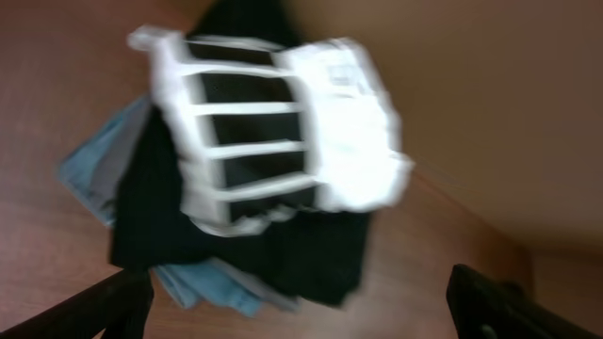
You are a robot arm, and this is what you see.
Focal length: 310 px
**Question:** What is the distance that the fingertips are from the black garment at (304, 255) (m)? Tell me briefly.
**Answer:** About 0.185 m straight-line.

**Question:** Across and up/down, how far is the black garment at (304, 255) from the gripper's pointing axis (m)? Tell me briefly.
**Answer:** It's 0.003 m to the right and 0.118 m down.

